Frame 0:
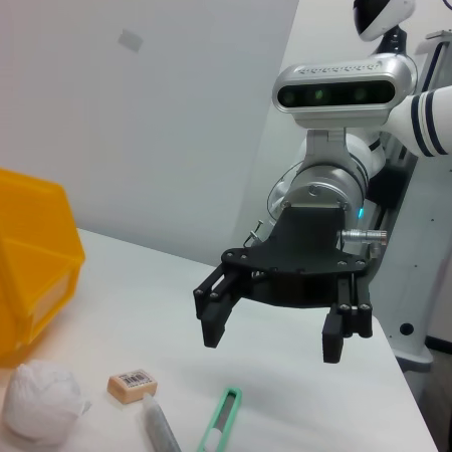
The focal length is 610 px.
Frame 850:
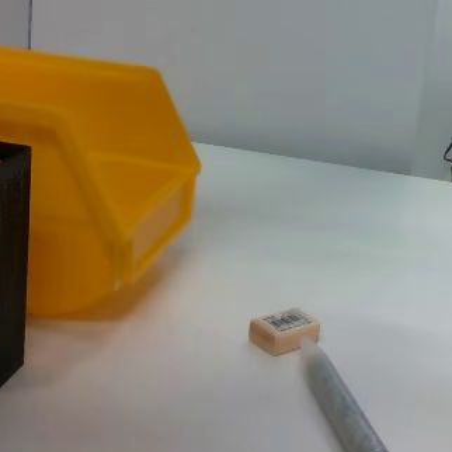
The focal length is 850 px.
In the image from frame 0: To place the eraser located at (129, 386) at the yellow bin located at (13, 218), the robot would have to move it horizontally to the left in the image.
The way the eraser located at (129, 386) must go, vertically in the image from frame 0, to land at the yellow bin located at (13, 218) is up.
